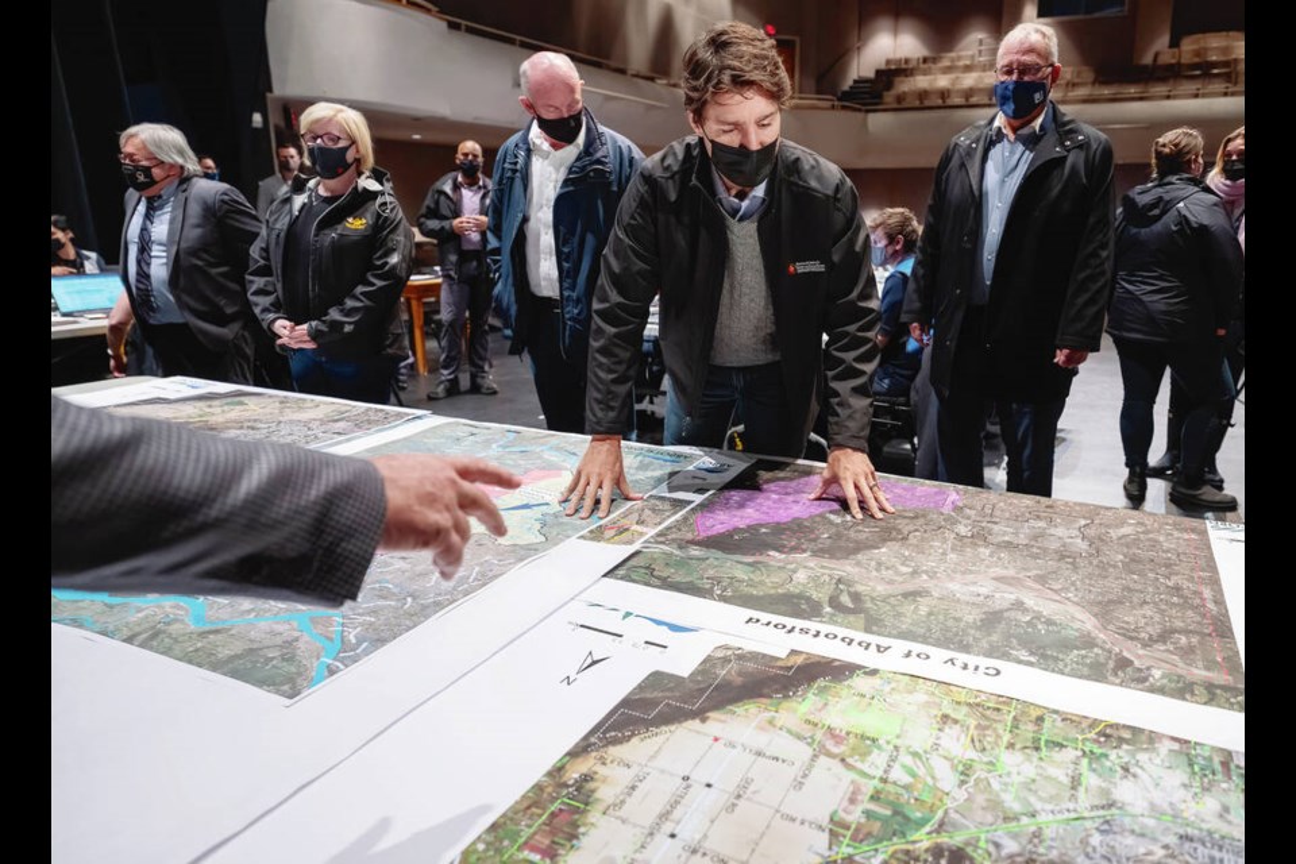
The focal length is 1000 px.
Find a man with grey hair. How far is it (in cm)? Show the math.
Location: (1013, 266)
Edges: (980, 485), (1037, 27)
Size in pixels = √((1037 − 980)² + (485 − 27)²) = 462 px
True size ≈ 123.2 cm
Distance from the camera = focal length × true size / size in pixels = 1000 × 123.2 / 462 = 266.7 cm
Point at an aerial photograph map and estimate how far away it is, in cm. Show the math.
Location: (392, 578)
Edges: (57, 621), (689, 454)
Size in pixels = √((689 − 57)² + (621 − 454)²) = 654 px
True size ≈ 95.2 cm
Distance from the camera = focal length × true size / size in pixels = 1000 × 95.2 / 654 = 145.6 cm
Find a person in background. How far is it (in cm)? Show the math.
Location: (736, 285)
Edges: (736, 22), (744, 443)
Size in pixels = √((744 − 736)² + (443 − 22)²) = 421 px
True size ≈ 83.4 cm
Distance from the camera = focal length × true size / size in pixels = 1000 × 83.4 / 421 = 198.1 cm
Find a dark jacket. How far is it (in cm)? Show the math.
Location: (694, 282)
Edges: (602, 274), (875, 299)
Size in pixels = √((875 − 602)² + (299 − 274)²) = 274 px
True size ≈ 54.1 cm
Distance from the camera = focal length × true size / size in pixels = 1000 × 54.1 / 274 = 197.4 cm
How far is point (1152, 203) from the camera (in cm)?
364.7
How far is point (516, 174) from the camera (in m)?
3.040
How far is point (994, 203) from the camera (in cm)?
267.4
